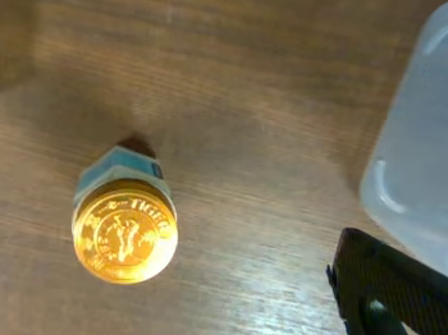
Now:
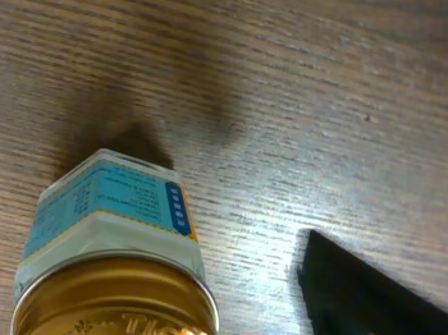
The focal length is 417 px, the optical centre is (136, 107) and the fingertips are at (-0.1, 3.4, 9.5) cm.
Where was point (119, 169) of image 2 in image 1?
[126, 154]
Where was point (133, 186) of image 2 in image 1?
[134, 159]
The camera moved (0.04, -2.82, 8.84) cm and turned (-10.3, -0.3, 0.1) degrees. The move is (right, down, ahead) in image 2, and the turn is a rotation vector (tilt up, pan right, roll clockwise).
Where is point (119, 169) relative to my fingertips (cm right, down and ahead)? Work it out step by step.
Same point in image 1: (126, 154)
Lens distortion: small
Corrected for the turn = (126, 154) rotated by (10.3, 0.3, -0.1) degrees = (128, 79)
Parallax in y = 79 - 169 = -90 px
Pixels from centre = 79 - 107 = -28 px
Depth = (focal length * move down - pixels from centre * move ahead) / parallax = (417 * (-2.82) - (-28) * 8.84) / (-90) = (-1175.94 - (-247.52)) / (-90) = -928.42 / (-90) = 10.3 cm
Right of the camera = (x - centre x) * depth / focal length = (119 - 136) * 10.3 / 417 = -0.4 cm
Down from the camera = (y - centre y) * depth / focal length = (169 - 107) * 10.3 / 417 = 1.5 cm
Offset = (right, down, depth) - fingertips = (-0.4, 1.5, 10.3) - (-0.1, 3.4, 9.5) = (-0.3, -1.9, 0.8) cm
If I closed now, would that point be between the fingertips? no
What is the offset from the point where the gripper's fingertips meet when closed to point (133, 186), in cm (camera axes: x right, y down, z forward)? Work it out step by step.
Same point in image 1: (134, 159)
Lens distortion: small
Corrected for the turn = (134, 159) rotated by (10.3, 0.3, -0.1) degrees = (136, 84)
Parallax in y = 84 - 186 = -102 px
Pixels from centre = 84 - 107 = -23 px
Depth = (focal length * move down - pixels from centre * move ahead) / parallax = (417 * (-2.82) - (-23) * 8.84) / (-102) = (-1175.94 - (-203.32)) / (-102) = -972.62 / (-102) = 9.5 cm
Right of the camera = (x - centre x) * depth / focal length = (133 - 136) * 9.5 / 417 = -0.1 cm
Down from the camera = (y - centre y) * depth / focal length = (186 - 107) * 9.5 / 417 = 1.8 cm
Offset = (right, down, depth) - fingertips = (-0.1, 1.8, 9.5) - (-0.1, 3.4, 9.5) = (0.0, -1.6, 0.0) cm
If I closed now, would that point be between the fingertips? maybe
